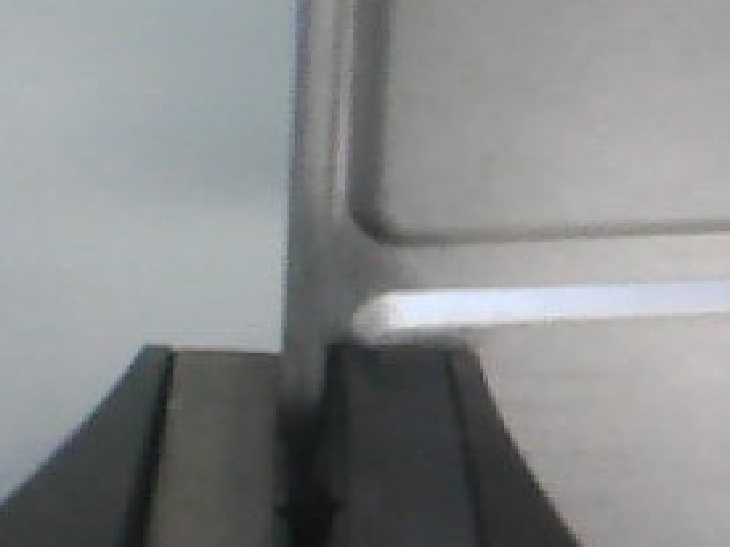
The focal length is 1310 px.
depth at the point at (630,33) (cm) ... 13
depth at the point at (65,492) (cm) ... 10
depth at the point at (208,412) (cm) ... 11
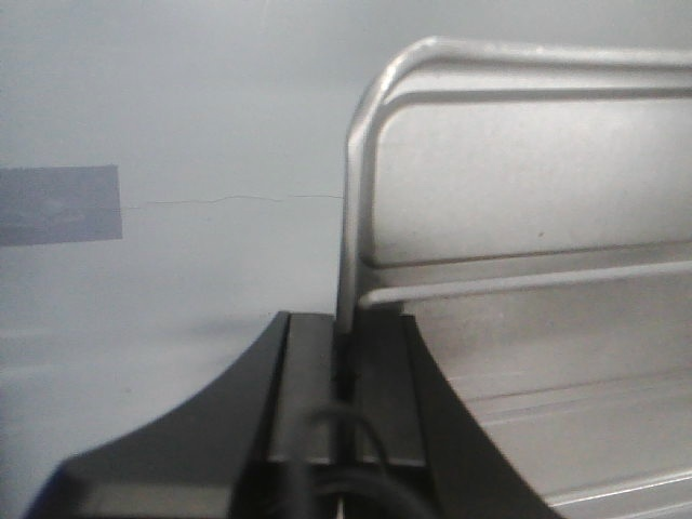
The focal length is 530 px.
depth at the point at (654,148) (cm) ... 14
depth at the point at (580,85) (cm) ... 13
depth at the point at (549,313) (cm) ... 15
